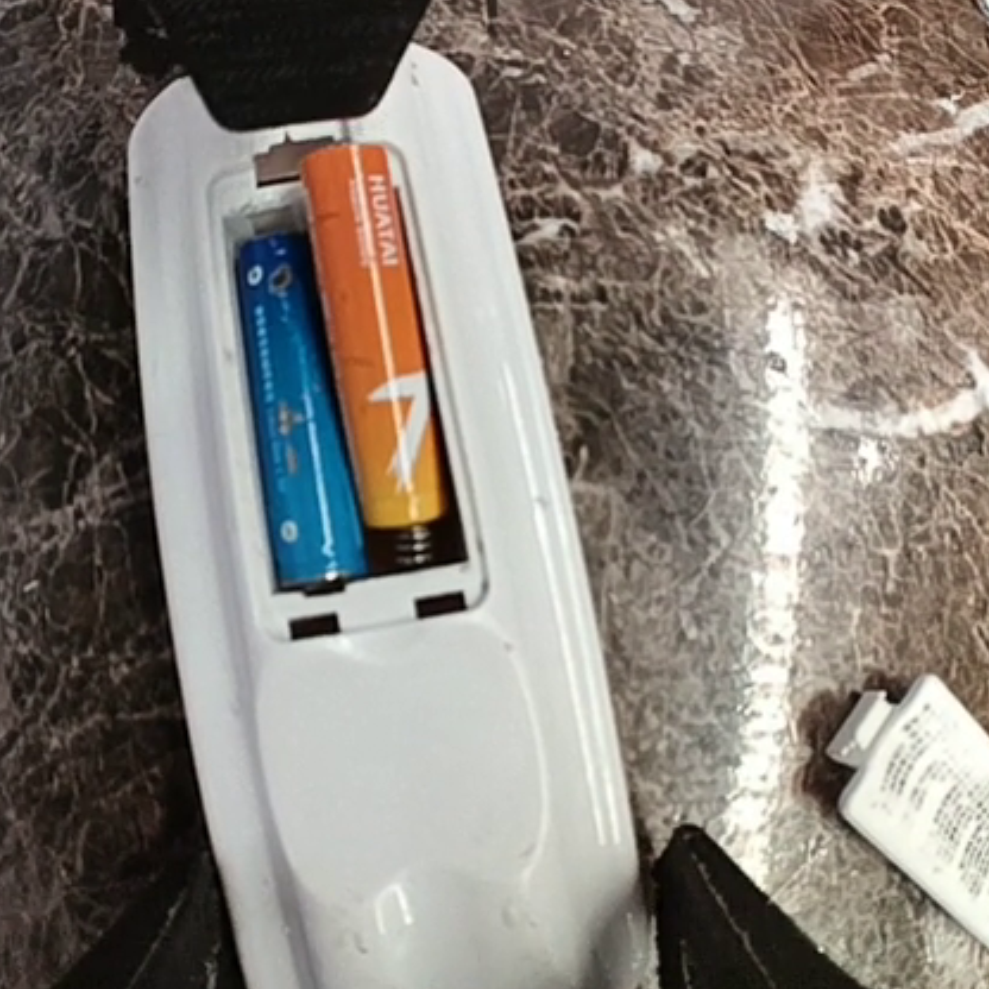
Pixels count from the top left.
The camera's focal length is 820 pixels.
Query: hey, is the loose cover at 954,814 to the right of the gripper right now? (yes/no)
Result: yes
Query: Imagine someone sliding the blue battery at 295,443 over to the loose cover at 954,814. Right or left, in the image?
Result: right
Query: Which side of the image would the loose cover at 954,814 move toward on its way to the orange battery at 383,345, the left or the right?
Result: left
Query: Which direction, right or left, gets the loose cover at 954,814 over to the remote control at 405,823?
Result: left
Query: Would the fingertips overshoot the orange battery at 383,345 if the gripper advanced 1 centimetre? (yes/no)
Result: no
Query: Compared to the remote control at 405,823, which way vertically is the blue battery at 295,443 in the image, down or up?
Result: up
